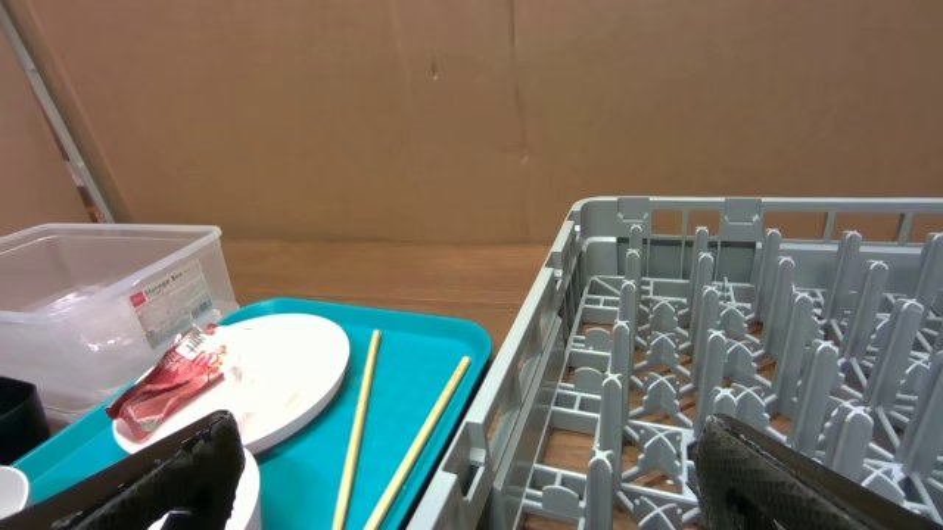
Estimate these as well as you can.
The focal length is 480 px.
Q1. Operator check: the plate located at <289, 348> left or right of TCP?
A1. Left

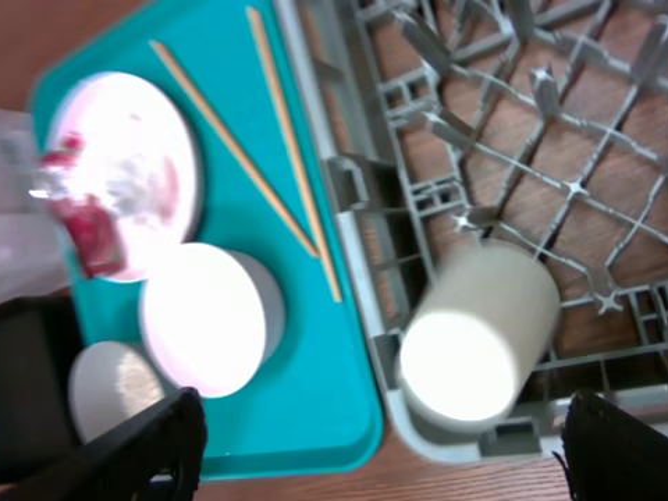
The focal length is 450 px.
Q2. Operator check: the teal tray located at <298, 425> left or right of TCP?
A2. Left

